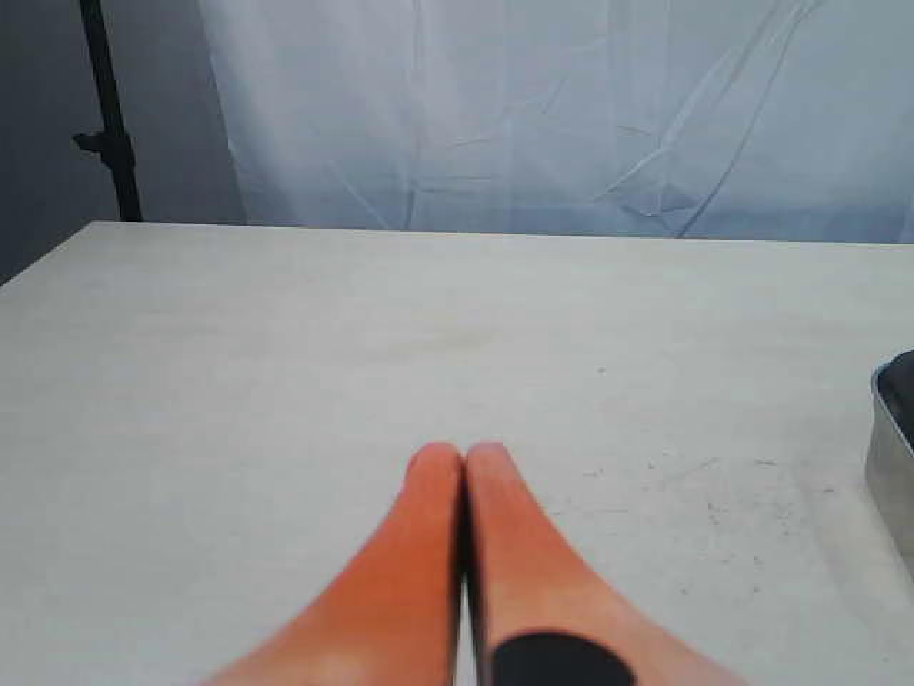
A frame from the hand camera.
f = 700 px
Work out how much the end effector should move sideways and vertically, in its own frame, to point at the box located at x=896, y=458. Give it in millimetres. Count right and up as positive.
+206, -110
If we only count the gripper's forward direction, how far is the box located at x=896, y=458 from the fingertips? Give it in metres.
0.188
